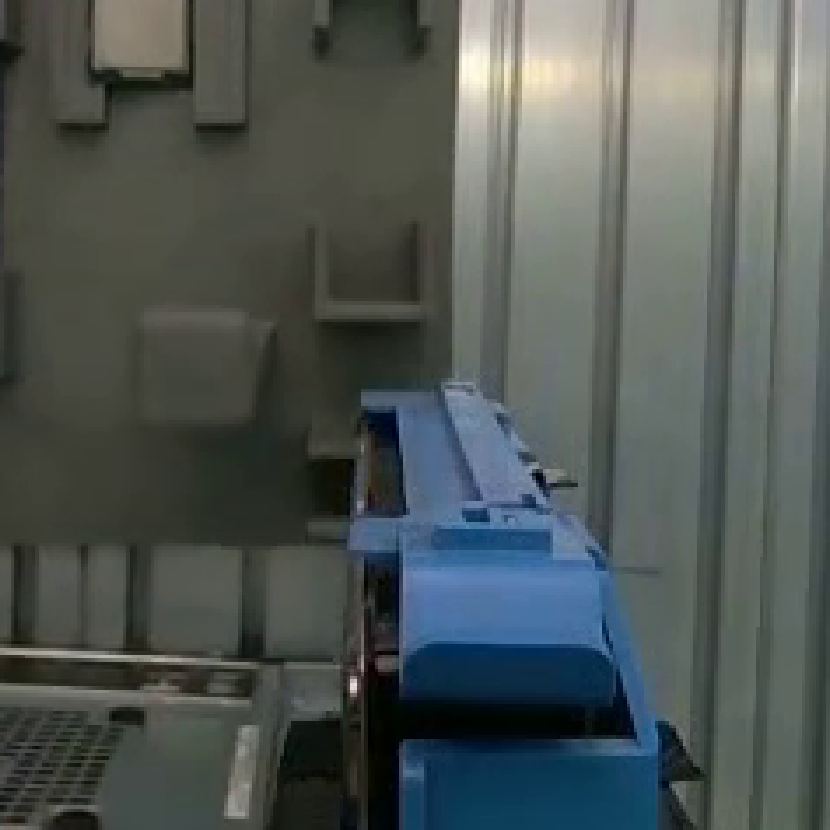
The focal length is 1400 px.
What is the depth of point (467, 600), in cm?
12.2
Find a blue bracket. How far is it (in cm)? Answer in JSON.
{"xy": [523, 828], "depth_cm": 11.4}
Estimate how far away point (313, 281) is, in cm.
47.8
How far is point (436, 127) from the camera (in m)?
0.484
